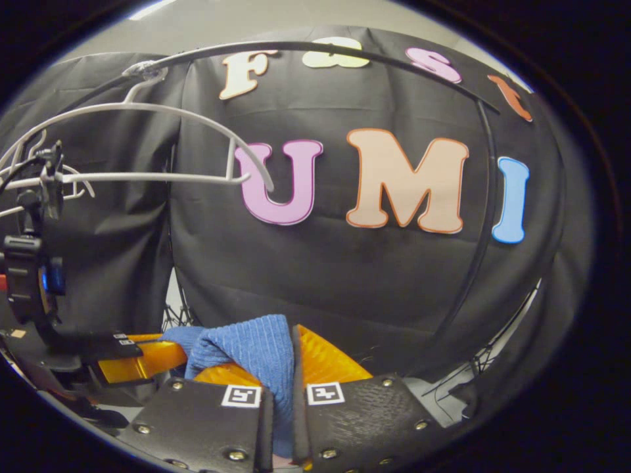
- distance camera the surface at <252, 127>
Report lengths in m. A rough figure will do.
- about 0.57 meters
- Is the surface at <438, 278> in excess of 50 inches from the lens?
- no
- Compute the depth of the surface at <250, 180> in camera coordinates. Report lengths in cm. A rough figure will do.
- about 62 centimeters
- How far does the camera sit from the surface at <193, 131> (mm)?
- about 634 millimeters
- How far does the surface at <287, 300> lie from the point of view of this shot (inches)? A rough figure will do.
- about 27 inches
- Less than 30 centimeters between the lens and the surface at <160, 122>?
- no
